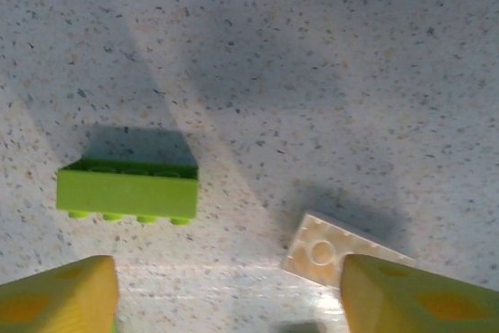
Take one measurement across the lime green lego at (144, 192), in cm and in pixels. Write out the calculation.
True size ≈ 6.2 cm
Opposite edges: (57, 187), (197, 196)
Size in the image = √((197 - 57)² + (196 - 187)²) = 140 px
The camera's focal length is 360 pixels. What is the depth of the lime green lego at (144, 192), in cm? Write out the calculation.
Distance from the camera = focal length · true size / size in the image = 360 · 6.2 / 140 = 15.9 cm
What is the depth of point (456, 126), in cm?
19.7
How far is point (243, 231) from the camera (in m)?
0.20
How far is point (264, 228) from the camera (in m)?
0.20
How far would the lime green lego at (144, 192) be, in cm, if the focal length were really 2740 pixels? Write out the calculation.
Distance from the camera = focal length · true size / size in the image = 2740 · 6.2 / 140 = 121.3 cm
